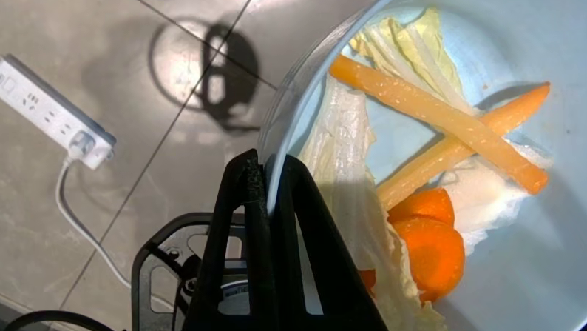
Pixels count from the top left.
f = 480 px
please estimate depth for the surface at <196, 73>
About 75.1 cm.
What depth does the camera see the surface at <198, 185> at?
About 81.6 cm.
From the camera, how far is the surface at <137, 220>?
About 82.1 cm.
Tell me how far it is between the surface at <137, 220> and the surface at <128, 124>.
About 17.5 cm.
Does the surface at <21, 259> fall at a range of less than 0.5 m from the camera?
No.
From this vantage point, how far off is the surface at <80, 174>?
About 77.8 cm.
